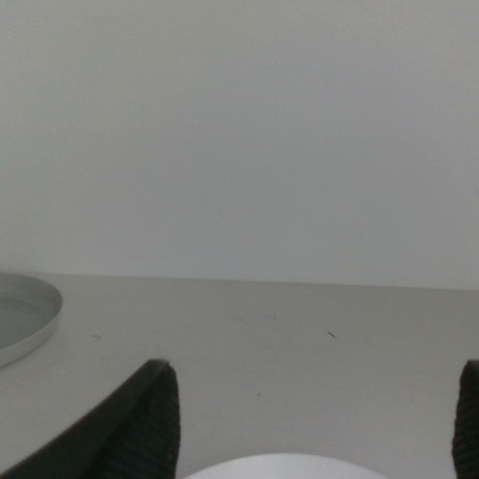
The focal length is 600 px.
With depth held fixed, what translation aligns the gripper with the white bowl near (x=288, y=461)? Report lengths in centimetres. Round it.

1 cm to the left, 17 cm down.

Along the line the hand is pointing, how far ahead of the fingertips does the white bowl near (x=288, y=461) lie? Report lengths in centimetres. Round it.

19 cm.

